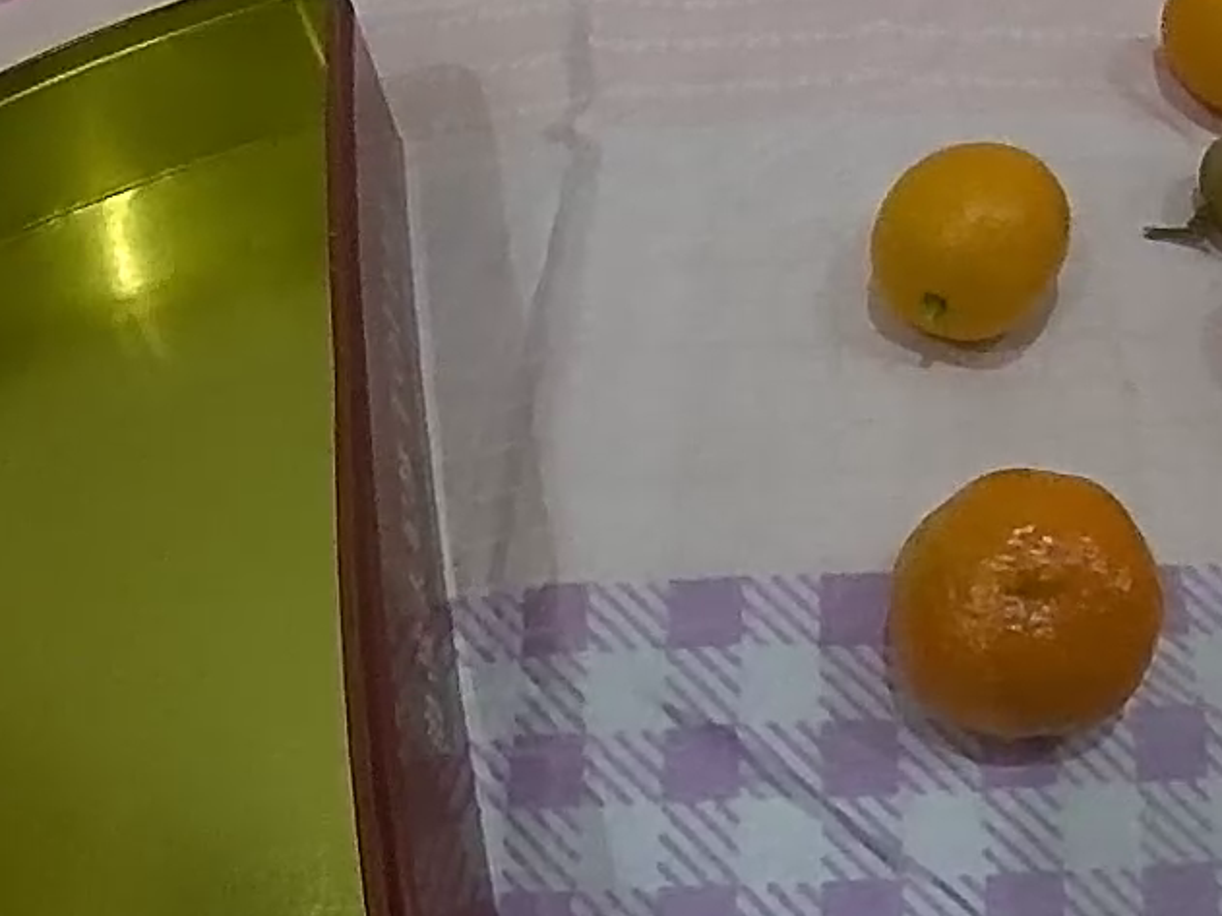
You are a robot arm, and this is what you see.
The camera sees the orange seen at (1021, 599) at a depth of 166 mm.
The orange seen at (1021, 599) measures 41 mm across.
